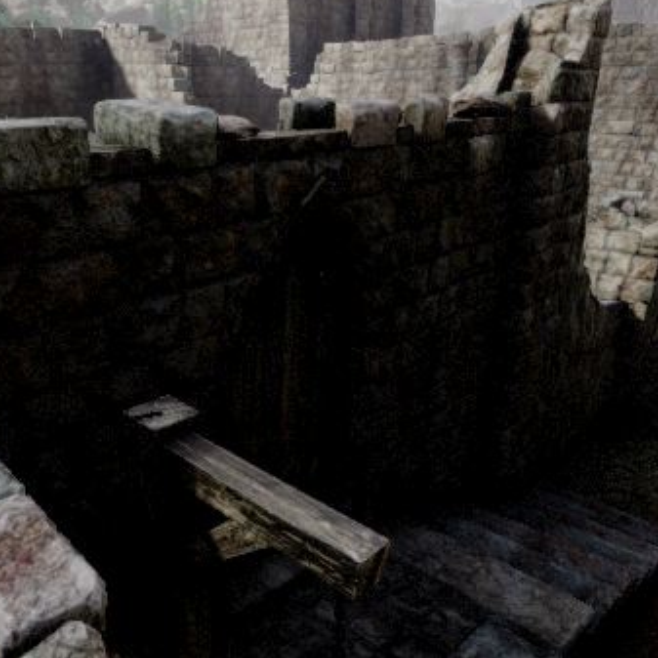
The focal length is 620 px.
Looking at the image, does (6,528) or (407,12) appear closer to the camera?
(6,528)

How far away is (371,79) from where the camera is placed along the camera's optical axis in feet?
89.0

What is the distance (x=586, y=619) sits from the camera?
6.47m

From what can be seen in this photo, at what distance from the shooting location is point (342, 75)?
28.1 meters

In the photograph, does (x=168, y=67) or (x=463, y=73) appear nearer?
(x=168, y=67)

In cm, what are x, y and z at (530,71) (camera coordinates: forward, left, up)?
(849, -260, 337)

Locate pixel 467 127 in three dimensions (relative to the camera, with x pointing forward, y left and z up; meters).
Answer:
(6.72, -1.42, 2.10)

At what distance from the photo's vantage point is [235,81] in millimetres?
28279

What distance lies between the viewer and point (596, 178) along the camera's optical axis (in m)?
22.2

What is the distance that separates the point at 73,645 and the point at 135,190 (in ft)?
10.0

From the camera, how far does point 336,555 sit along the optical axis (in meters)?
2.44

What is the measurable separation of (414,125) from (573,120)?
10.1 feet

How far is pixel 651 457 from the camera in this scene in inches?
505

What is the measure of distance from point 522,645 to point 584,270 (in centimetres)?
635

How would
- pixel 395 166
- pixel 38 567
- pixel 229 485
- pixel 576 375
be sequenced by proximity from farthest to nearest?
pixel 576 375
pixel 395 166
pixel 229 485
pixel 38 567

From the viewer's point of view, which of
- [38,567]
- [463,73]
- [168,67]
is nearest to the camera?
[38,567]

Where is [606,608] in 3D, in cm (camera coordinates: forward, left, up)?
(695, -300, -306)

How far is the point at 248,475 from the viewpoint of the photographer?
2872 millimetres

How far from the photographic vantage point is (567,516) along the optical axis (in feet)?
31.8

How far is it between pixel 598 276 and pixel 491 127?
713 cm

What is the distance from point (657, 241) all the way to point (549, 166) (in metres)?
5.65

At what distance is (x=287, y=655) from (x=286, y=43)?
95.8 feet

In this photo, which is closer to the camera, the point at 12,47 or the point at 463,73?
the point at 12,47
